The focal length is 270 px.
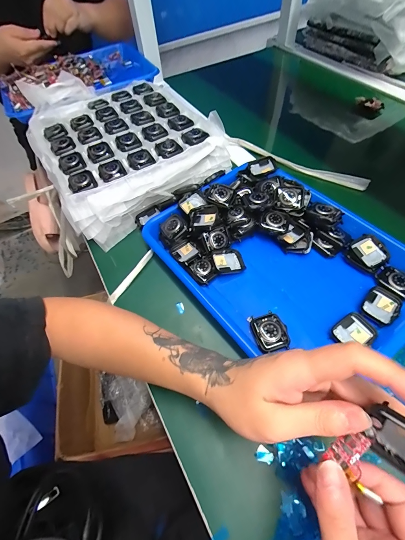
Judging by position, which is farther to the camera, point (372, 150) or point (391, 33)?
point (372, 150)

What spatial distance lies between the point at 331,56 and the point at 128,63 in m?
0.533

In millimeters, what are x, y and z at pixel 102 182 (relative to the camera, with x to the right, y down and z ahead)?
(-148, -131, 395)

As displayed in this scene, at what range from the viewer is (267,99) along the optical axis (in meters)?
0.902

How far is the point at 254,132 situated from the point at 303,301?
32.60 inches

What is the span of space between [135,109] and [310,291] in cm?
45.0

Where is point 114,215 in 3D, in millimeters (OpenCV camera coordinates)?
(-131, -81, 398)

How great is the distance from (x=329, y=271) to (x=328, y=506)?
26.0 centimetres

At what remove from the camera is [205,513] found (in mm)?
238

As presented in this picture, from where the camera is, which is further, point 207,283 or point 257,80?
point 257,80

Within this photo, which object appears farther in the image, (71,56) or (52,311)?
(71,56)

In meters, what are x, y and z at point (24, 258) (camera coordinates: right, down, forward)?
(-0.907, -0.061, 1.352)

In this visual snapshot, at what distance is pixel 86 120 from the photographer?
18.81 inches

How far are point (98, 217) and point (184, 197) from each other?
0.426 feet

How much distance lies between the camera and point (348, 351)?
6.16 inches

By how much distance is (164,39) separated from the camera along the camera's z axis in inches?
42.12

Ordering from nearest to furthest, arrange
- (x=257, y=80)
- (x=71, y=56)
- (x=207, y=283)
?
(x=207, y=283) < (x=71, y=56) < (x=257, y=80)

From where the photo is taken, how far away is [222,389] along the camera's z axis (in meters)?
0.207

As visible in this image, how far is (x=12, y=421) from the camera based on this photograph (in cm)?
67.5

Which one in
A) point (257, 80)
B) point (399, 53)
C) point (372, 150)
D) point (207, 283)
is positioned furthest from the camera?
point (372, 150)

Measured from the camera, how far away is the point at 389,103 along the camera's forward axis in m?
0.681

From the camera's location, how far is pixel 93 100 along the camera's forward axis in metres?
0.531

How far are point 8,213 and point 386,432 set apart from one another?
166.6 centimetres
